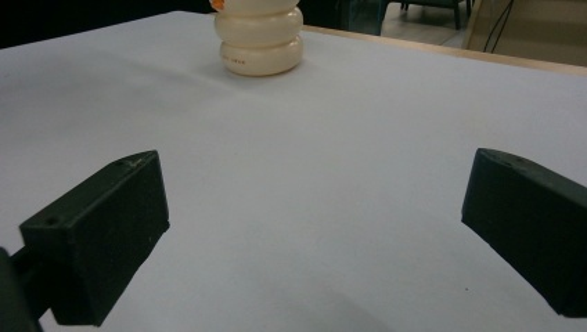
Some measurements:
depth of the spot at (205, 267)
about 15.5 cm
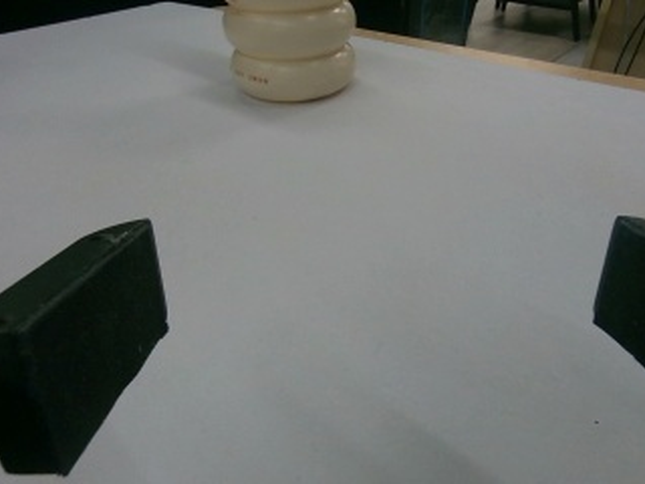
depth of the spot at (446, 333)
about 16.4 cm
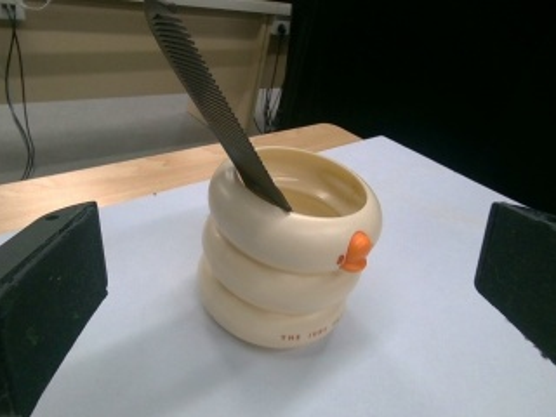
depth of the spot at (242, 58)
about 176.3 cm
